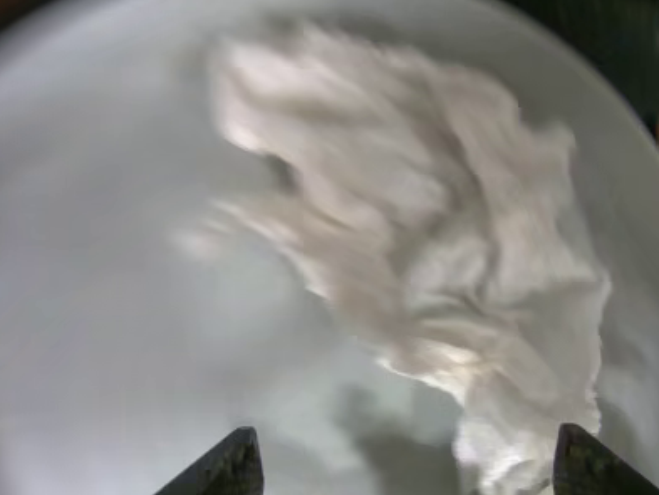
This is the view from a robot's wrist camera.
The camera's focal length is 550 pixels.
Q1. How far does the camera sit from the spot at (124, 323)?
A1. roughly 5.3 inches

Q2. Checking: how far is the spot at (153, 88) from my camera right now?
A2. roughly 5.3 inches

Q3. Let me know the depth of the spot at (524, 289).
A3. roughly 4.8 inches

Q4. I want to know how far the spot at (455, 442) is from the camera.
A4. roughly 5.2 inches

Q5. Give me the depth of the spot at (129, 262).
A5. roughly 5.3 inches

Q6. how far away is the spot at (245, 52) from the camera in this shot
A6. roughly 4.6 inches

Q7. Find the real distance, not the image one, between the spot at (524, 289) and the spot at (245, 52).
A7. roughly 3.2 inches

